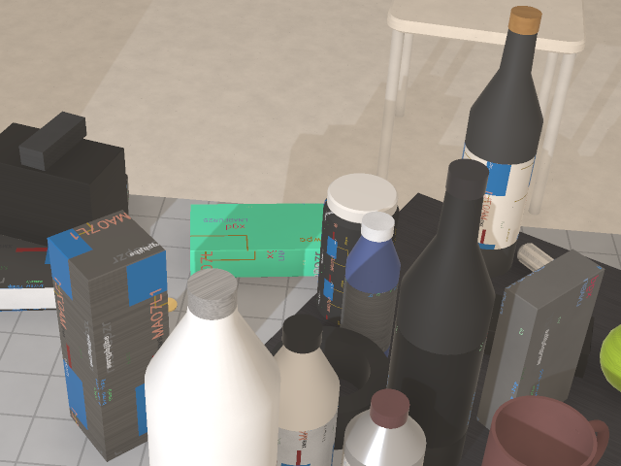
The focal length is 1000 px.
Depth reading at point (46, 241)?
107.0 centimeters
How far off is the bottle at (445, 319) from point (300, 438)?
14.5 centimeters
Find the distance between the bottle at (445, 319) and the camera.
77.7 centimeters
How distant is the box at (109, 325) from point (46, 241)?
30.4 centimeters
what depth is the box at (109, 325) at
79.9 centimeters
